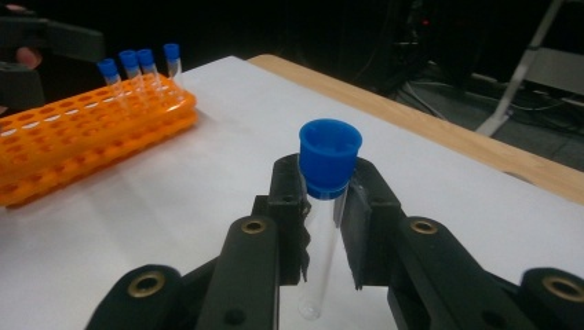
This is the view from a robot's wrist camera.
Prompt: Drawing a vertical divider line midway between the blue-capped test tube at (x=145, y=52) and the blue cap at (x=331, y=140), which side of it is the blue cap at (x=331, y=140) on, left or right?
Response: Right

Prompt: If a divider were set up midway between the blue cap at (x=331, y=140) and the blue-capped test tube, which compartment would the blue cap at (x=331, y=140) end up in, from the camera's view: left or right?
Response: Right

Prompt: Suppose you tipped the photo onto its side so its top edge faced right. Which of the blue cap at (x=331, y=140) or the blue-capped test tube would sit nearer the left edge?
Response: The blue cap

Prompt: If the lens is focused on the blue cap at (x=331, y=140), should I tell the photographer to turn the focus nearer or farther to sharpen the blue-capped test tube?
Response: Farther

